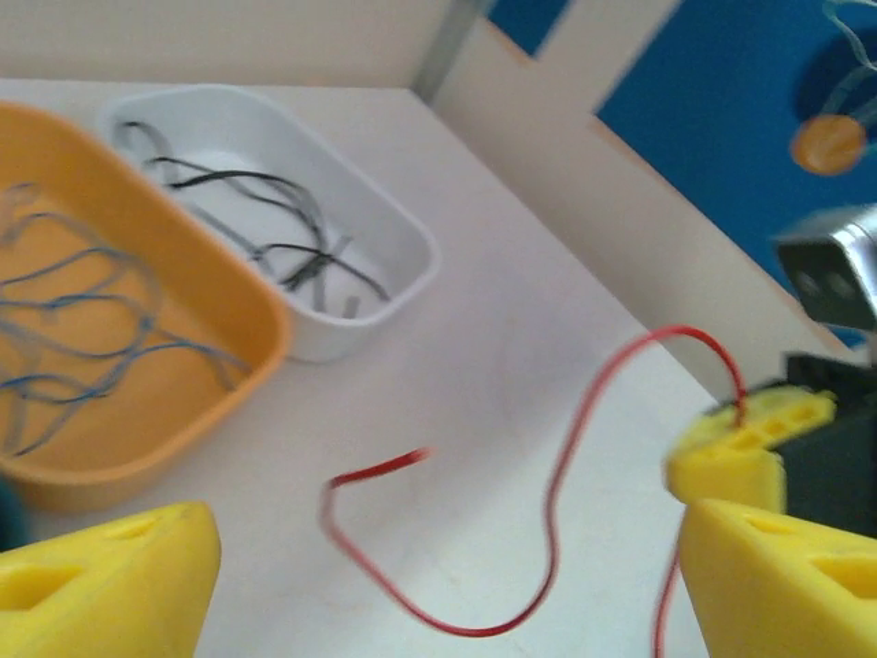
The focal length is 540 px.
In this image, how far are the gripper's fingertips from the orange plastic tub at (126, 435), in m?
Answer: 0.271m.
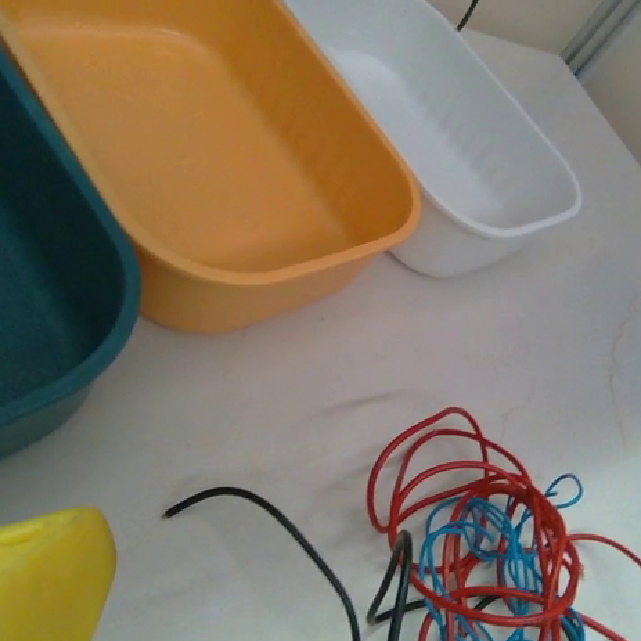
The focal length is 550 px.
In this image, how far are the gripper's fingertips from the white bin at (494, 180), in m?
Answer: 0.391m.
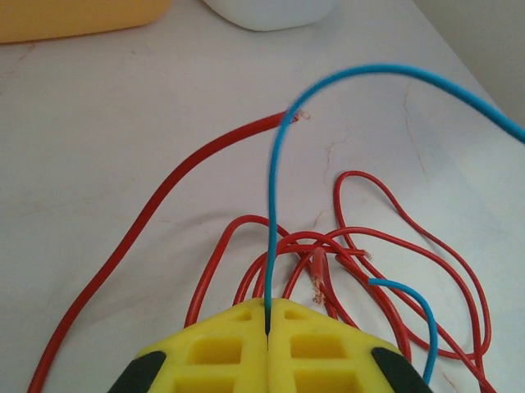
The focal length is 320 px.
In this image, how far are the gripper's fingertips from the orange bin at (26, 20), in m?
Answer: 0.141m.
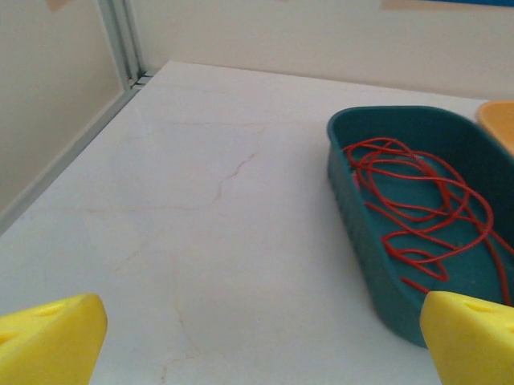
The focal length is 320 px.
In this image, how far are the gripper's fingertips from the teal tray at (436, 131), in m?
Answer: 0.346m.
